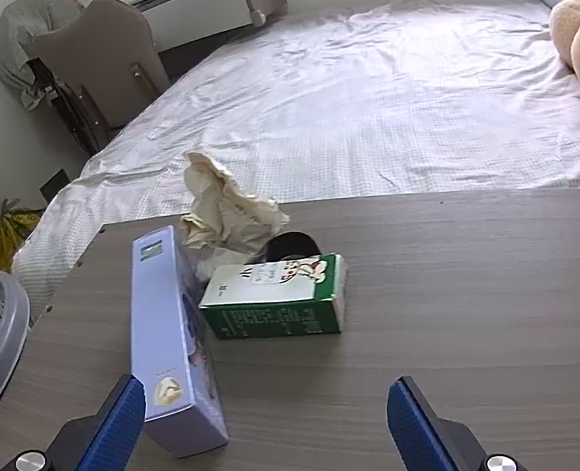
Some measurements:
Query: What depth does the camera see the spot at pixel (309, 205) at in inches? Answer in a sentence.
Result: The camera is 13.0in from the spot at pixel (309, 205).
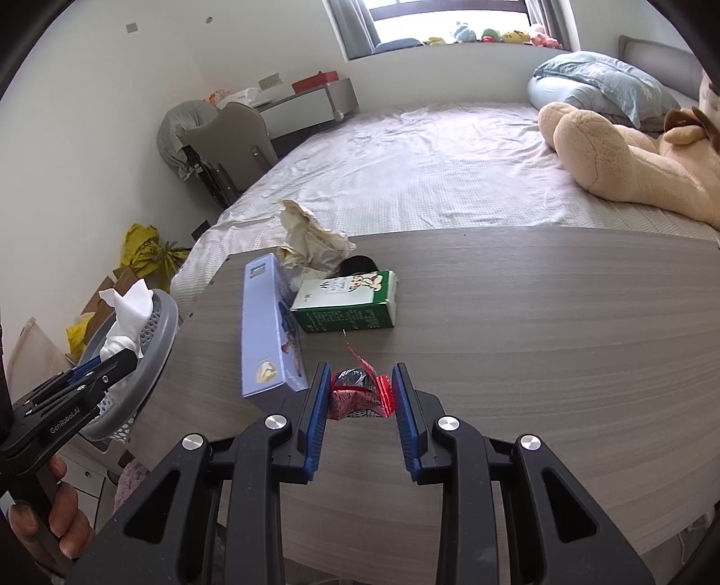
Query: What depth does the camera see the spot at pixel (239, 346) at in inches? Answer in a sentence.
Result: The camera is 9.8in from the spot at pixel (239, 346).
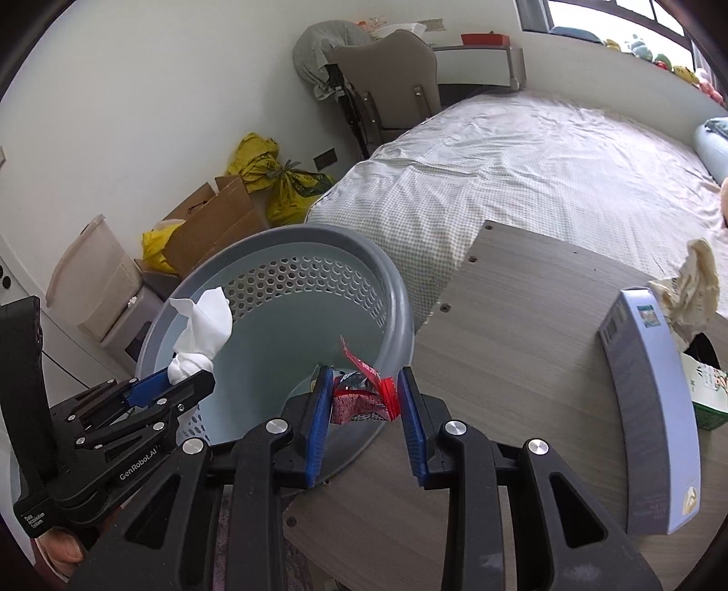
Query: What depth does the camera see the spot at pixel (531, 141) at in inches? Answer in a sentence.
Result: The camera is 21.7in from the spot at pixel (531, 141).
